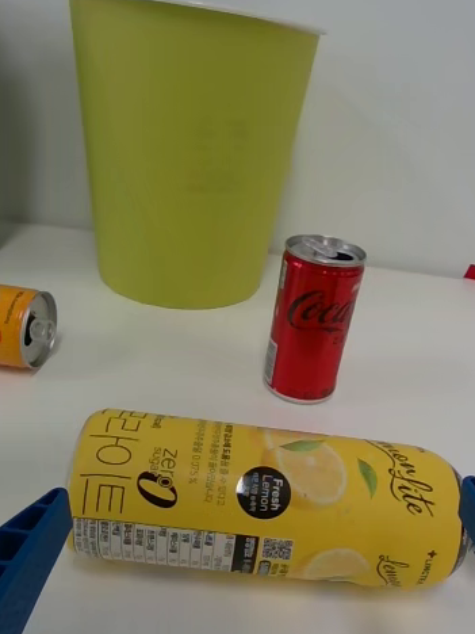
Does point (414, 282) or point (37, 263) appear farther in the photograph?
point (414, 282)

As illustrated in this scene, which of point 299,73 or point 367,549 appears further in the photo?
point 299,73

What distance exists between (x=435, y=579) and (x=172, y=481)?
0.385ft

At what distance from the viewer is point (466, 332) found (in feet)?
1.62

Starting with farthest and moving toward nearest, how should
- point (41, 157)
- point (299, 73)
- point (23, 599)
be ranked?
point (41, 157) > point (299, 73) > point (23, 599)

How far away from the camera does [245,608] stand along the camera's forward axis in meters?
0.22

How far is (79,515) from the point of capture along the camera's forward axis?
8.08 inches

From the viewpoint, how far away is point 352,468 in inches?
8.51

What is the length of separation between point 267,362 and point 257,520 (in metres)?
0.17

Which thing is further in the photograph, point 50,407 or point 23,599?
point 50,407

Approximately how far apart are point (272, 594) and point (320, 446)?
7.0 cm

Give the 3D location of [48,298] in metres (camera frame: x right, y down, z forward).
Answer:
(-0.128, -0.012, 0.367)

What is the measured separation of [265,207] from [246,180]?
0.04 meters

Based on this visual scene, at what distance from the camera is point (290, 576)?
8.58 inches

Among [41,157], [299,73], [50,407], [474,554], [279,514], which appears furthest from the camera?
[41,157]

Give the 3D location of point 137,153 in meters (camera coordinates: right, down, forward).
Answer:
(-0.074, -0.121, 0.406)

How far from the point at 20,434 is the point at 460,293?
1.559 feet

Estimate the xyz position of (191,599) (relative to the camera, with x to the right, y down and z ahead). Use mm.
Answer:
(-20, 121, 222)

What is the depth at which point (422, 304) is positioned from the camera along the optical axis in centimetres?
54.3

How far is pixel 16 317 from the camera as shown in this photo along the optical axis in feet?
1.10

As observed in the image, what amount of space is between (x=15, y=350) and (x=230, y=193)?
198mm

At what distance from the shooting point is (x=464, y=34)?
519mm

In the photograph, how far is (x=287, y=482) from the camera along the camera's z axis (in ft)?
0.69
